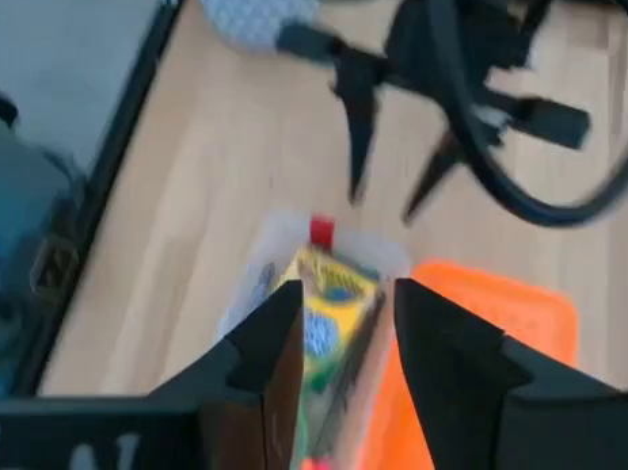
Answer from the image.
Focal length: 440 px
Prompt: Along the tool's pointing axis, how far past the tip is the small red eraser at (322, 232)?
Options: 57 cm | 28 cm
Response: 28 cm

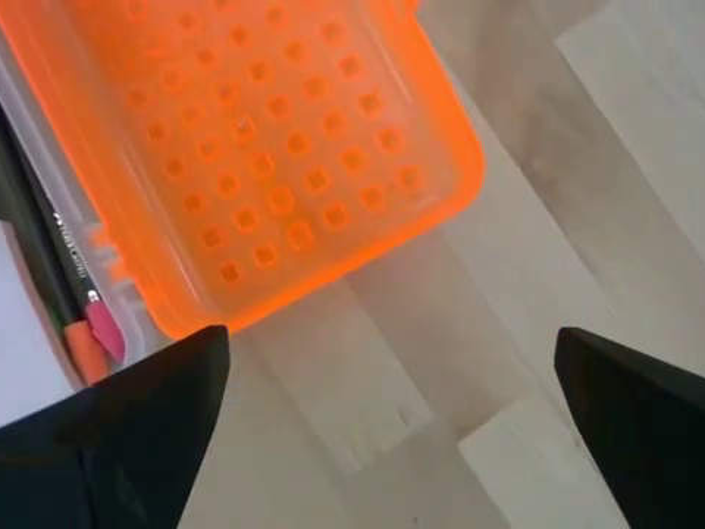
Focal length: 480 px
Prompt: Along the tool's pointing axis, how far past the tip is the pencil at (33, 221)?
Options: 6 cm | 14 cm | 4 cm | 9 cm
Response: 9 cm

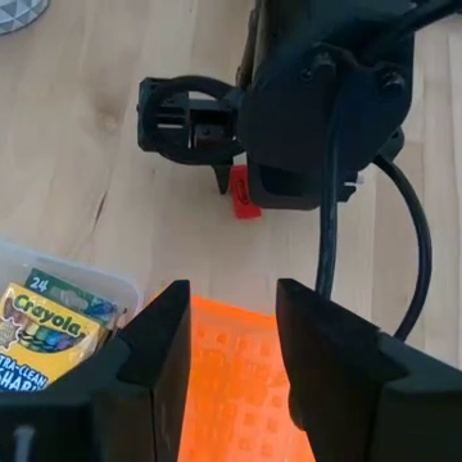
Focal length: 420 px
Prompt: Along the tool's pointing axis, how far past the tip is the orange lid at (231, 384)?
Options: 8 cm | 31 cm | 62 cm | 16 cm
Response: 16 cm

